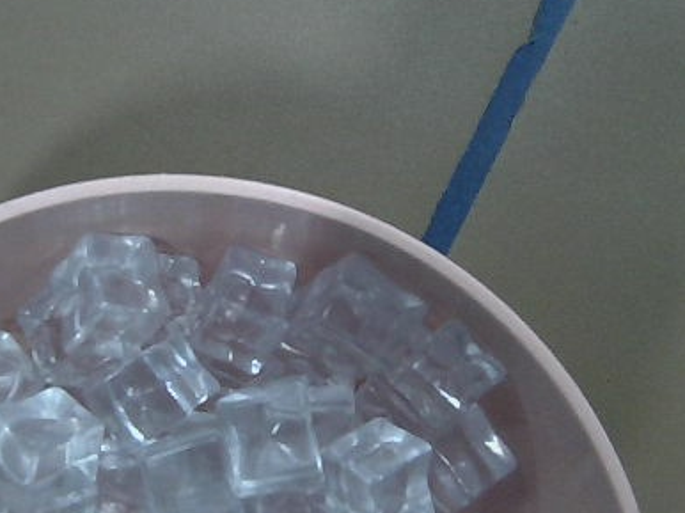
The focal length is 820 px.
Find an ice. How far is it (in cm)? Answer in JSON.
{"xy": [274, 453], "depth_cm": 20.7}
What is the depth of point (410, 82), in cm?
26.4
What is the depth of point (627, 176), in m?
0.264
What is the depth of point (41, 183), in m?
0.266
